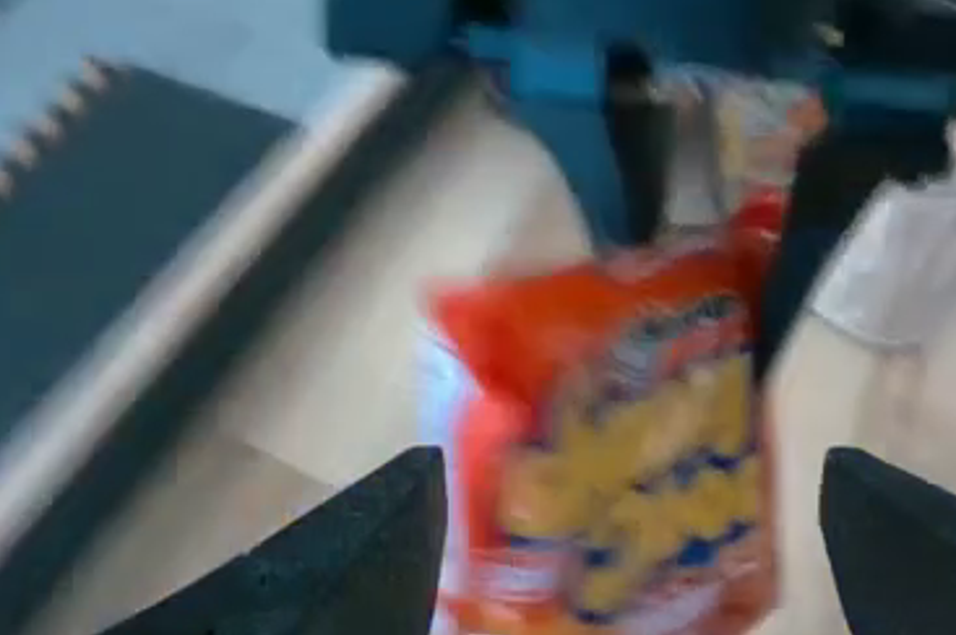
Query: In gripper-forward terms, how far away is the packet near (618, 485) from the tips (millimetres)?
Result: Approximately 48 millimetres
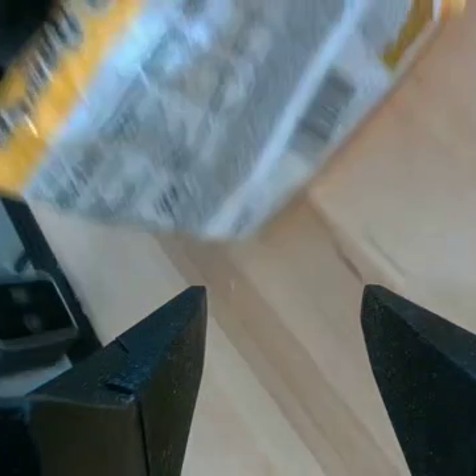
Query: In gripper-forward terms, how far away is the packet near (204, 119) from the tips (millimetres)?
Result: Approximately 27 millimetres
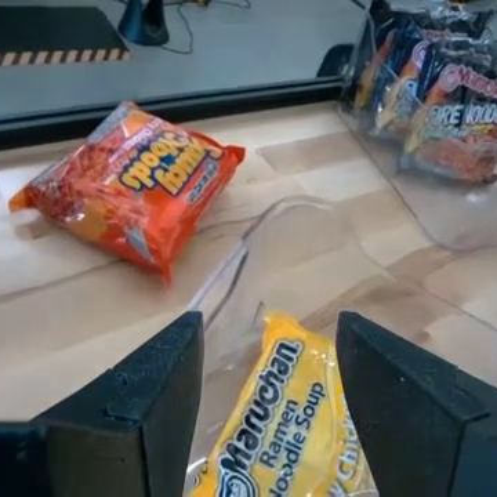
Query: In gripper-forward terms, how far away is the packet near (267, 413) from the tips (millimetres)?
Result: Approximately 94 millimetres
